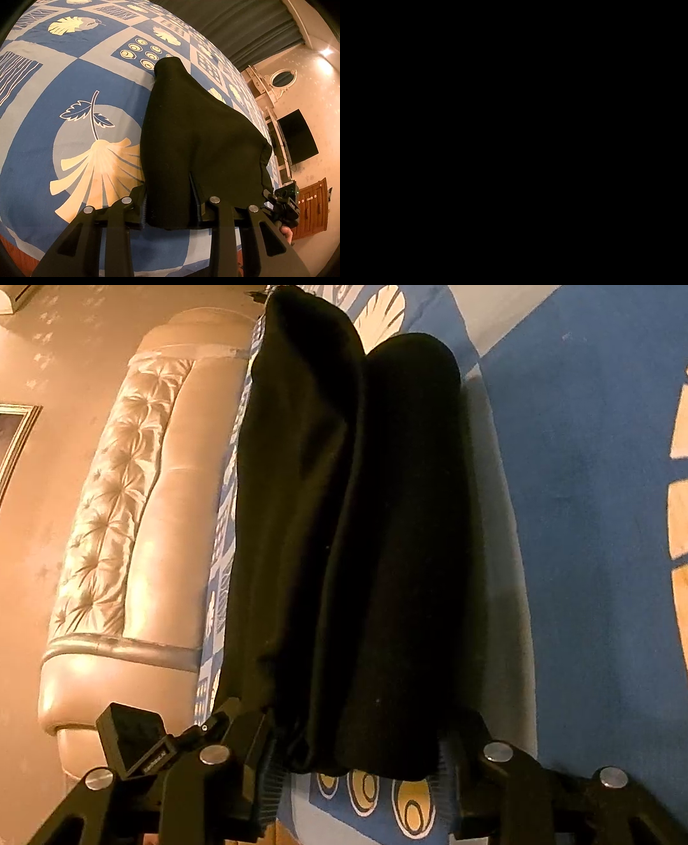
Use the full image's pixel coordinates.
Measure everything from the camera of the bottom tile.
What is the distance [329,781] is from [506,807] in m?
0.18

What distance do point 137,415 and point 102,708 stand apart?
1.09 metres

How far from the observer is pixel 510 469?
0.12 meters

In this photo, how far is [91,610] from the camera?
1.05 metres

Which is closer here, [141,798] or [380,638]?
[141,798]

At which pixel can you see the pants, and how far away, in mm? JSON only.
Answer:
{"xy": [358, 519], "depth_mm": 105}

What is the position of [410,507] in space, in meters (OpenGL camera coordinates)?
(0.018, 0.016, -0.106)

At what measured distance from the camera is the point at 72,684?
95.1cm

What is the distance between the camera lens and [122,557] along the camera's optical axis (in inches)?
44.69

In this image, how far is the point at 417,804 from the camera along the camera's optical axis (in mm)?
137

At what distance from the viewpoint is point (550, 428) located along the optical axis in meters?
0.11

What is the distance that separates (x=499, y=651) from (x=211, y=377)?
1630 millimetres

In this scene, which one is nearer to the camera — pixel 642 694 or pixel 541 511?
pixel 642 694

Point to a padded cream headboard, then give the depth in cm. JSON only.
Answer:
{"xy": [122, 526], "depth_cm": 117.5}

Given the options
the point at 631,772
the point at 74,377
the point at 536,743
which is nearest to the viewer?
the point at 631,772

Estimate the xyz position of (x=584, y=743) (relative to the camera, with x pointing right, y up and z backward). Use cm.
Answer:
(6.1, -4.5, -7.8)

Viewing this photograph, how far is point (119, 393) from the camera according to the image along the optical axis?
140.2 cm

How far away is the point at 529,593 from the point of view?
10.7 cm

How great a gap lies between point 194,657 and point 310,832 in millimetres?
949

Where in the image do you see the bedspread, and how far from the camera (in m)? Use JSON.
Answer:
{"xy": [613, 423], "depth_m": 0.084}
